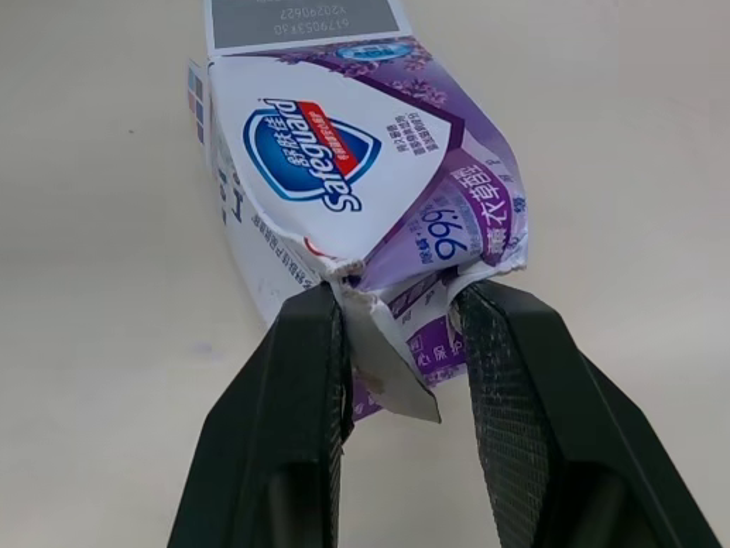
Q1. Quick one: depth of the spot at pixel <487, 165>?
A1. The spot at pixel <487, 165> sits about 4.4 inches away.

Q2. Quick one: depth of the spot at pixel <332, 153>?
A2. The spot at pixel <332, 153> sits about 4.5 inches away.

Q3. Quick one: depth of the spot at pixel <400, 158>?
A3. The spot at pixel <400, 158> sits about 4.4 inches away.

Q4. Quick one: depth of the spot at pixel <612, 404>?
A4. The spot at pixel <612, 404> sits about 2.6 inches away.

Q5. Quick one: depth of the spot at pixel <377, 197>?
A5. The spot at pixel <377, 197> sits about 4.1 inches away.

